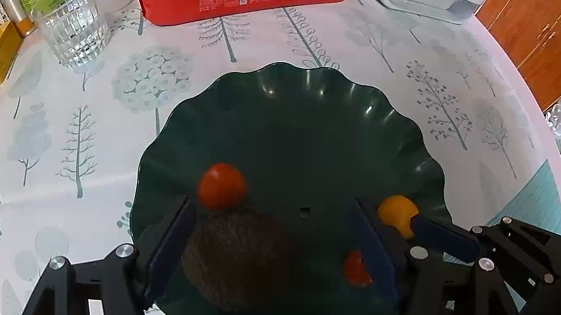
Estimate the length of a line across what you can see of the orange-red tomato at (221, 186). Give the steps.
Real span ≈ 3.3 cm
Opposite edges: (197, 186), (246, 186)
Span in pixels = 246 - 197 = 49 px
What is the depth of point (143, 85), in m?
0.23
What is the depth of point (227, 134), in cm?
19.9
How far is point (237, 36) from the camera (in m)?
0.27
